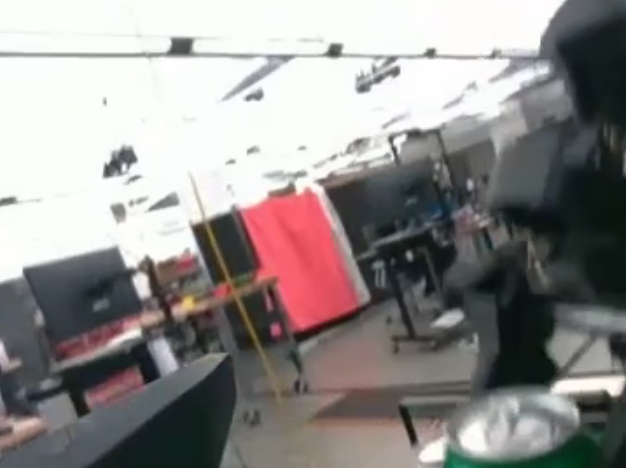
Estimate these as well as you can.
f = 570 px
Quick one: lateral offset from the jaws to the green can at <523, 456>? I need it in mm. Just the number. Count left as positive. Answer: -36
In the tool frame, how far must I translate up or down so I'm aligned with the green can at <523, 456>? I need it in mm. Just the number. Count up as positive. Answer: -69
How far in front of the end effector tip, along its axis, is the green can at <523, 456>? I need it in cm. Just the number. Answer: 6.8
